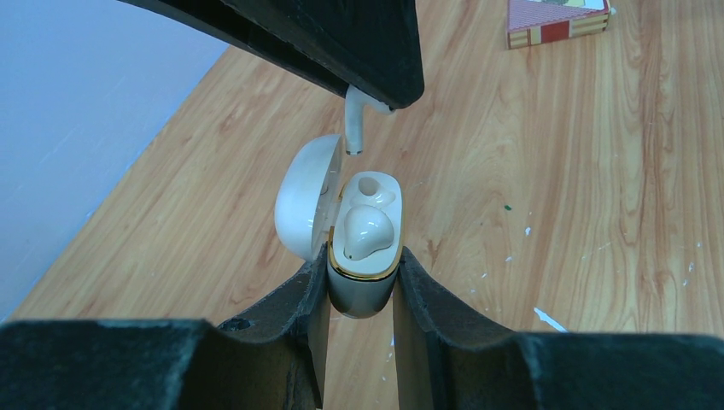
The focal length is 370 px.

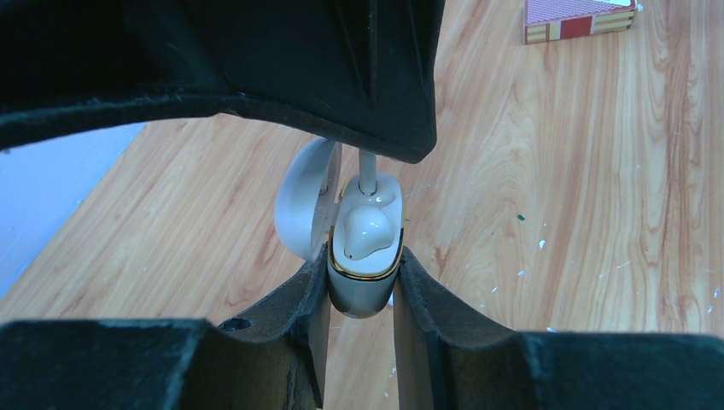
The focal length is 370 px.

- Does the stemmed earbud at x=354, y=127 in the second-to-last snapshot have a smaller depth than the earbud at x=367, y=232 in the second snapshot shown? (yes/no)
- No
